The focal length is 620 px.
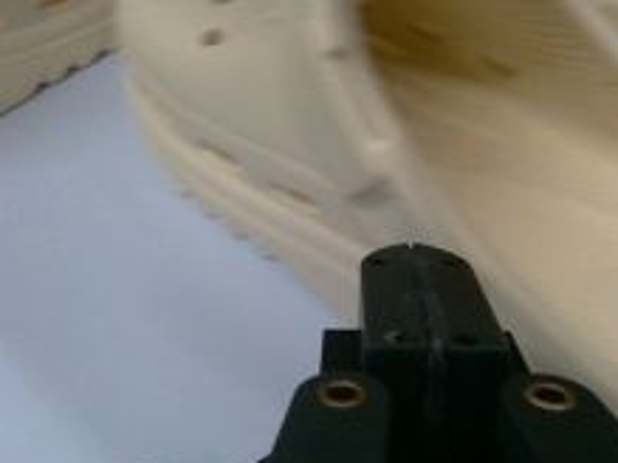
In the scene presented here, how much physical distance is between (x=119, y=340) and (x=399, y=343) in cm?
14.7

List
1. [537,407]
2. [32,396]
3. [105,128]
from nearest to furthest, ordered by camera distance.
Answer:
[537,407]
[32,396]
[105,128]

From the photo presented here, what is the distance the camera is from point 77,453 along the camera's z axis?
182 mm

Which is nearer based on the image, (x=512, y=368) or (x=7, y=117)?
(x=512, y=368)

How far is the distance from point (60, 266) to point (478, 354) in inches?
7.38

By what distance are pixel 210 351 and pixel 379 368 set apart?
12.7 cm

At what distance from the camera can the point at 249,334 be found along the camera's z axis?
0.196m

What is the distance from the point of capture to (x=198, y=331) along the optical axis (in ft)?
0.655

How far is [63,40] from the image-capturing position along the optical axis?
288 millimetres

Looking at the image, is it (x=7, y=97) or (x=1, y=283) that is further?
(x=7, y=97)

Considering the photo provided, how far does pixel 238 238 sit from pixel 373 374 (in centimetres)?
14.9

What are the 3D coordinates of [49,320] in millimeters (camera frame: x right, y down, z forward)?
(-87, 30, 212)

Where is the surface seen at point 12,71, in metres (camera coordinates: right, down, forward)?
(-0.129, -0.070, 0.279)

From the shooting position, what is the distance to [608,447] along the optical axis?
0.191ft

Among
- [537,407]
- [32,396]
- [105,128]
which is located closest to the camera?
[537,407]

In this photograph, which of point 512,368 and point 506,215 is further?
point 506,215

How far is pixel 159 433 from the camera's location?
18.1 cm

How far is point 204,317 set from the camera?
203 mm

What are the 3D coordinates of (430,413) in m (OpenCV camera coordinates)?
(0.015, 0.023, 0.076)

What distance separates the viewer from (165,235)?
22.7cm

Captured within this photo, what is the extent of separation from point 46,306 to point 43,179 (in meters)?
0.063

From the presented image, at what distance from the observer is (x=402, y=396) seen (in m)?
0.076

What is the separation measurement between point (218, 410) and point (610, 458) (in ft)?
0.462
